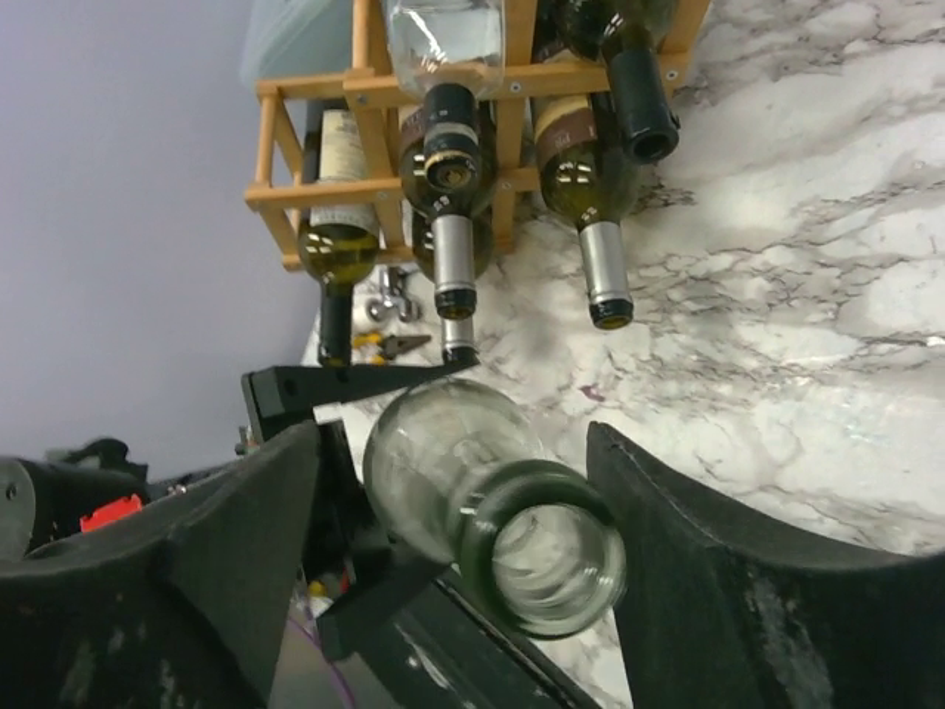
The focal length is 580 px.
From the gripper's fingertips, what is the position of the wine bottle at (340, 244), in centimetres? Axes: x right, y down, z forward. -11.5, -12.0, 36.1
